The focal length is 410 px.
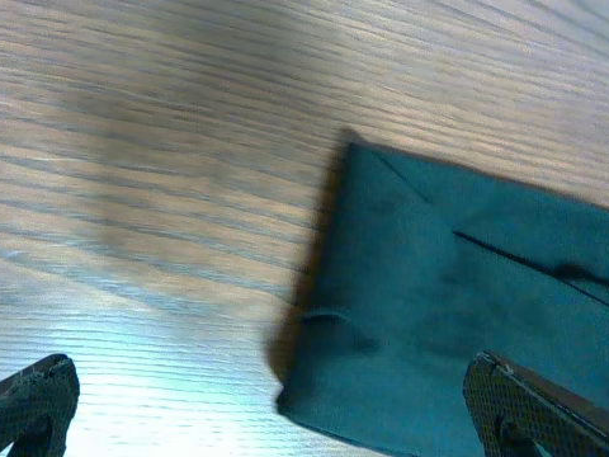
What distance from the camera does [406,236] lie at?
0.774 ft

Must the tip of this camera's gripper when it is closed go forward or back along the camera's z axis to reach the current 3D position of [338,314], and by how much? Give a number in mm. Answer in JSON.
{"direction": "forward", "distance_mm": 127}

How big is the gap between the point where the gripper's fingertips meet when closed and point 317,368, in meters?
0.131

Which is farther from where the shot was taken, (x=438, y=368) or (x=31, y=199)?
(x=438, y=368)

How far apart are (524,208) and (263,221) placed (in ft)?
0.548

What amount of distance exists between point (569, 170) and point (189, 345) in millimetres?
270

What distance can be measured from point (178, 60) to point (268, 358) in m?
0.163

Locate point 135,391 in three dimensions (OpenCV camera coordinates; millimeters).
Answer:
(-83, 80, 196)

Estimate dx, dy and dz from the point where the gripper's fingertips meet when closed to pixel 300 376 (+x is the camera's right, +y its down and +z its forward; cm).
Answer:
(0.5, 4.5, 12.5)

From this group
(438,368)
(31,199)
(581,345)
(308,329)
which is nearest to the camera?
(31,199)

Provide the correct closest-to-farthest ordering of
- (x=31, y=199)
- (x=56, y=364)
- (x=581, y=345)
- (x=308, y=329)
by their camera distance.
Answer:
1. (x=56, y=364)
2. (x=31, y=199)
3. (x=308, y=329)
4. (x=581, y=345)

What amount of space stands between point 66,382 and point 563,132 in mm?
320

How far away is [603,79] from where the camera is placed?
0.993ft

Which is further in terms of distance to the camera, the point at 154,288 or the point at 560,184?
the point at 560,184

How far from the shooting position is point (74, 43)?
0.192m

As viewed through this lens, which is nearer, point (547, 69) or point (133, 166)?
point (133, 166)

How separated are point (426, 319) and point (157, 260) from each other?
0.505 feet

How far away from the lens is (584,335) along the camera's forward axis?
0.929 feet

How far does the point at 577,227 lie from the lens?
0.279 meters

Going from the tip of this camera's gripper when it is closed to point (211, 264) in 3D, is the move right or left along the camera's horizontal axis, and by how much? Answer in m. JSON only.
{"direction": "left", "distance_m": 0.040}

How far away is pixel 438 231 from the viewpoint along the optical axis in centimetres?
24.6

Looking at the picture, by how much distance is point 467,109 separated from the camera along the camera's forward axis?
0.870 feet

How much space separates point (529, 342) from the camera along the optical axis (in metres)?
0.269

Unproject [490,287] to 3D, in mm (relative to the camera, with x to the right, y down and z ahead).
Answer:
(112, 36, 259)

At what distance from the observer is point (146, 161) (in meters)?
0.201

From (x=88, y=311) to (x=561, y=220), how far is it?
0.286m

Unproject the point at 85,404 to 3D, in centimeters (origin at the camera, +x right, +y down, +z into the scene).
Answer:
(-10.5, 8.4, 18.8)
